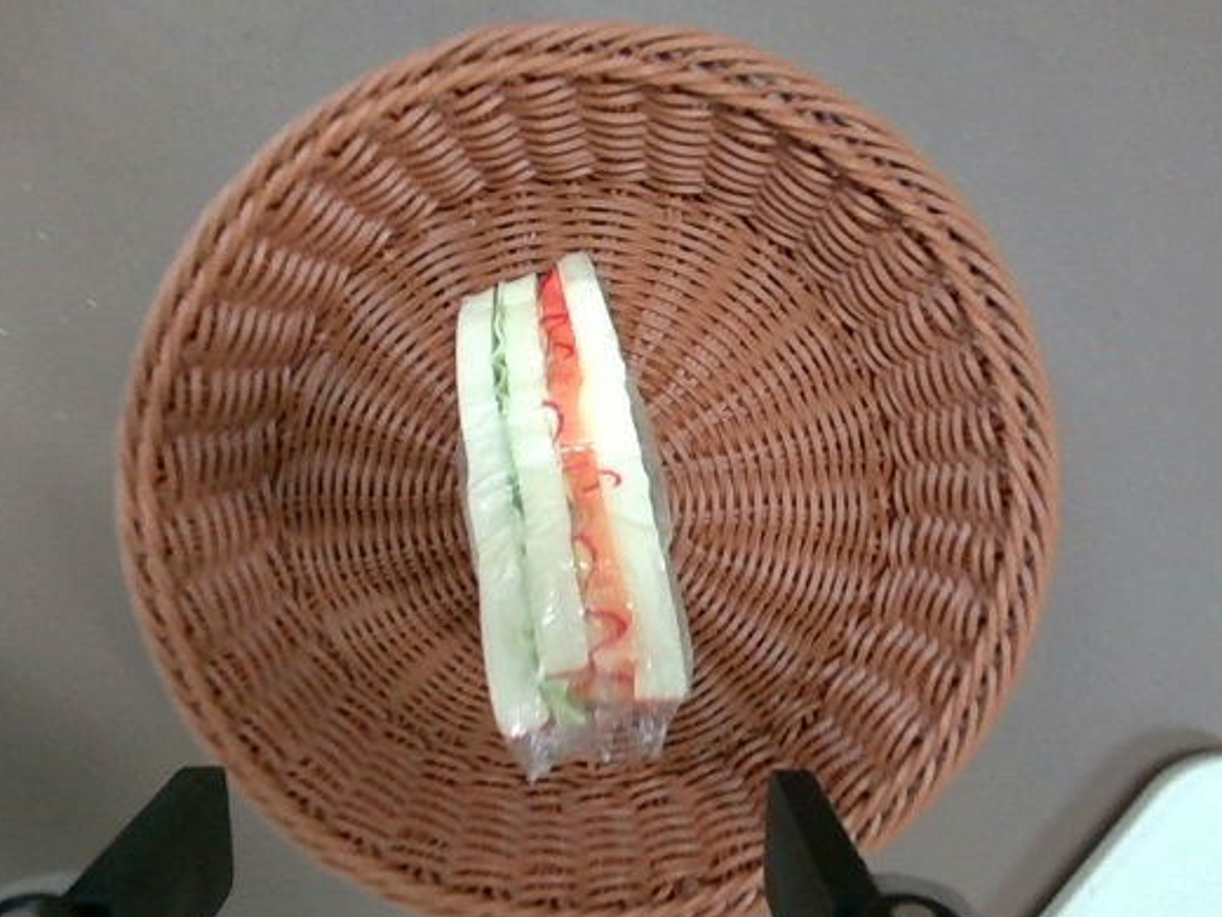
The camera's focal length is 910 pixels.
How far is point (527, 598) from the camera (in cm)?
22.9
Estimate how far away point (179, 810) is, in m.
0.13
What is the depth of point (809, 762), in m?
0.32
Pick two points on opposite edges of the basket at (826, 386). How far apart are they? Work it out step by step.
True span ≈ 29.0 cm
Edge pixels: (177, 700), (995, 260)
Span in the image = √((995 − 177)² + (700 − 260)²) = 929 px
